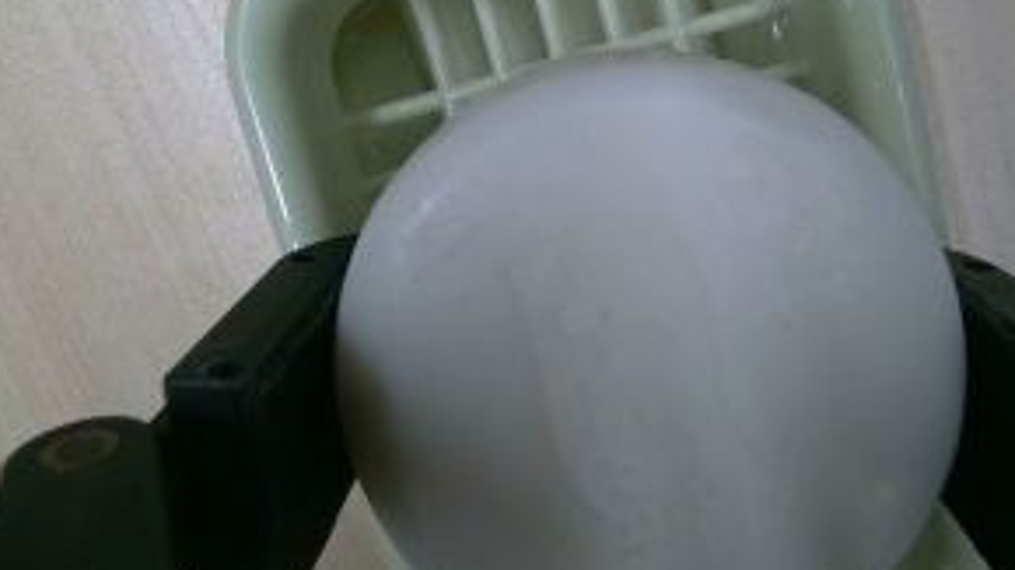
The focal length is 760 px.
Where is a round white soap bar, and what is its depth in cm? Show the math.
Position in the image: (652, 340)
Endpoints: (341, 351), (960, 351)
Span in the image = 960 - 341 = 619 px
Real span ~ 6.0 cm
Depth = focal length * real span / span in the image = 760 * 6.0 / 619 = 7.4 cm
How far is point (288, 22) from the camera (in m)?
0.096
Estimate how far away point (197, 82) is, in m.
0.131
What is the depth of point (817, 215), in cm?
6.8
